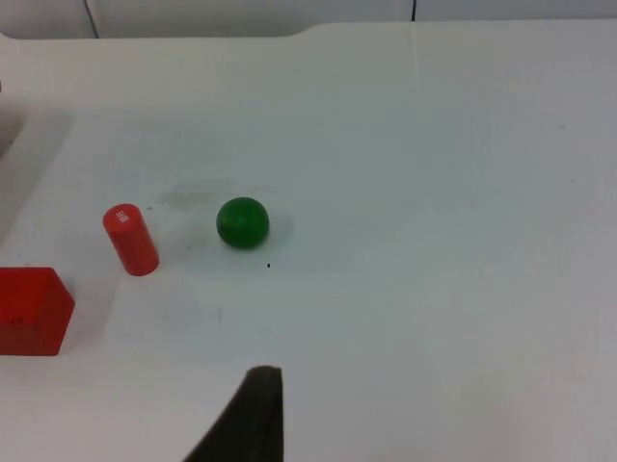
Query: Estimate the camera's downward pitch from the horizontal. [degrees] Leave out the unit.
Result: 49
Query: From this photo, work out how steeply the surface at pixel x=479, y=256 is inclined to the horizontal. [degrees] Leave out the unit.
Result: 0
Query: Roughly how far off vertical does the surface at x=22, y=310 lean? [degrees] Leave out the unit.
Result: 78
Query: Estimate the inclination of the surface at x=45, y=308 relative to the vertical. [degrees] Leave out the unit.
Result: 1
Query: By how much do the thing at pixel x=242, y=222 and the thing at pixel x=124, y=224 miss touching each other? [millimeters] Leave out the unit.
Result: 51
